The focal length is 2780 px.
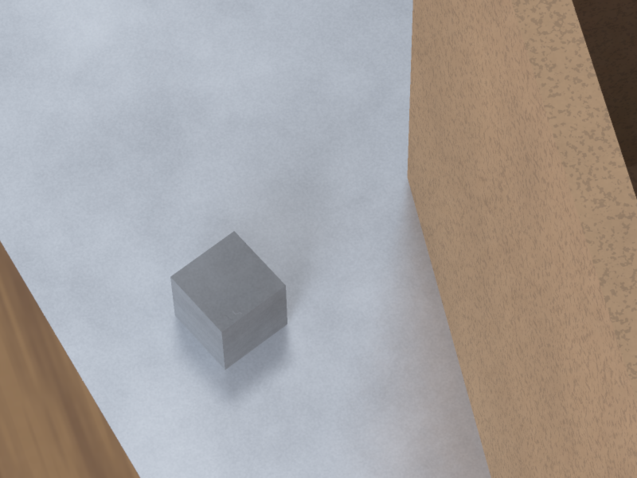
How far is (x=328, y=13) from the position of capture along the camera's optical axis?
0.907 m

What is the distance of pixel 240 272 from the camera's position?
0.831 meters

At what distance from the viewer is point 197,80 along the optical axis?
895 millimetres

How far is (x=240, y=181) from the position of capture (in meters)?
0.876

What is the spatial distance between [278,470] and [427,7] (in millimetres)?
151

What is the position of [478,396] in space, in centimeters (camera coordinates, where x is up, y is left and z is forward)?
(-4.6, -4.7, 81.6)

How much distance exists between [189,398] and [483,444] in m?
0.090

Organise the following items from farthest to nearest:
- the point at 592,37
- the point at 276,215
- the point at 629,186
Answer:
1. the point at 276,215
2. the point at 592,37
3. the point at 629,186

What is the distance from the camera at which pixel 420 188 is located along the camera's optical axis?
0.852 m

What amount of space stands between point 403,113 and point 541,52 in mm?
254

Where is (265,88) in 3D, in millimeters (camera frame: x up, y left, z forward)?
(49, 17, 893)

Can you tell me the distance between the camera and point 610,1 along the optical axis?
0.789 metres

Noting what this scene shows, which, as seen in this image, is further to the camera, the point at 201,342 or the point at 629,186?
the point at 201,342

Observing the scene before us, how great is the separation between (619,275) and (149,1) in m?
0.339

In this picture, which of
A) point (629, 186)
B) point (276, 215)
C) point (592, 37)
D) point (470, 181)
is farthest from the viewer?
point (276, 215)

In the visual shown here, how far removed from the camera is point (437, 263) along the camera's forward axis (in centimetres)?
84.7

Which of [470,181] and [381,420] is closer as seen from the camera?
[470,181]

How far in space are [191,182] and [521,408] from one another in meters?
0.175

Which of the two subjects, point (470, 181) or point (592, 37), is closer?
point (470, 181)

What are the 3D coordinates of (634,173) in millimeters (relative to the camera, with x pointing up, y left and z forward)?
(21, -99, 872)

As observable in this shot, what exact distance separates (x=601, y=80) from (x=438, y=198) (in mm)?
60

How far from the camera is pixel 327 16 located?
90.6 cm

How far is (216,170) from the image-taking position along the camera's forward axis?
87.8cm
